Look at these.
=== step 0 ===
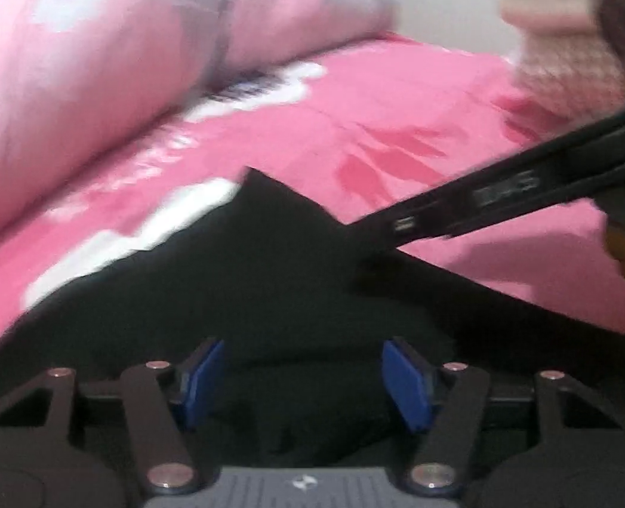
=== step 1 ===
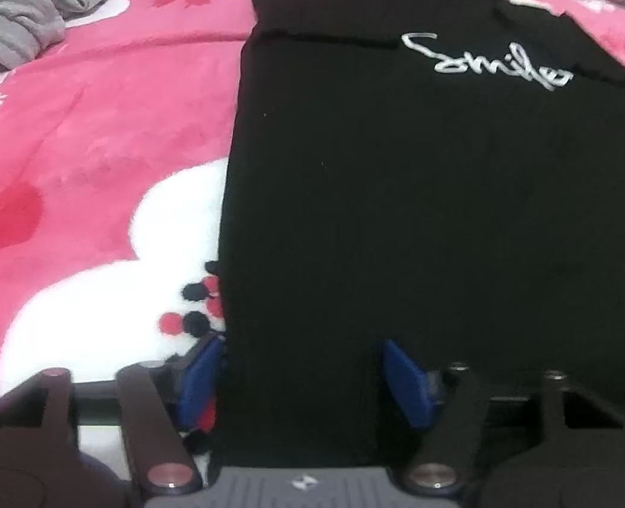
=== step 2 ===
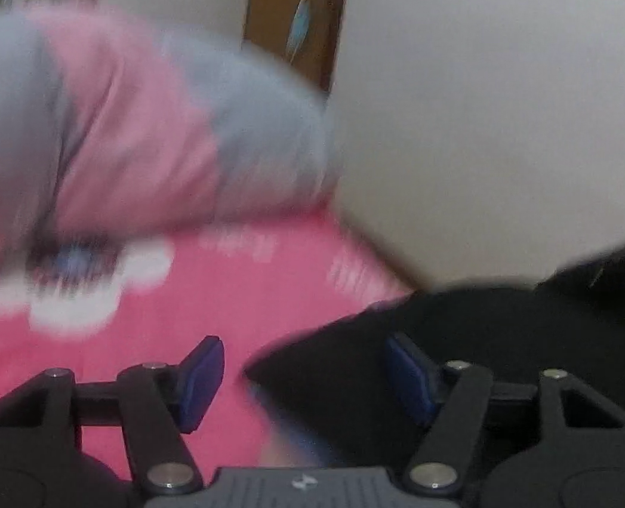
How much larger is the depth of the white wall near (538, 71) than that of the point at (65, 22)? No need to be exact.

Depth difference is 58 cm.

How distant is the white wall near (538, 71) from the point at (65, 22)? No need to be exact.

About 103 cm, straight-line.

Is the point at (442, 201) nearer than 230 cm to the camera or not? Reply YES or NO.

YES

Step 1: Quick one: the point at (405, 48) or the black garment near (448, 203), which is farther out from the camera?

It would be the point at (405, 48).

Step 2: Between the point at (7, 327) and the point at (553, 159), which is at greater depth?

The point at (553, 159) sits farther back.

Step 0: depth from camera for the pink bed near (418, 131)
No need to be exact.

Somewhere near 43 cm.

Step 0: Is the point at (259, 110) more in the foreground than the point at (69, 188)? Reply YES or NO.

NO

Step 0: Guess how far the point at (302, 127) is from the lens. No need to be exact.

I'd estimate 48 cm.

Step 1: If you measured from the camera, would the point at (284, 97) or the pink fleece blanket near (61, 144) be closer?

That's the pink fleece blanket near (61, 144).

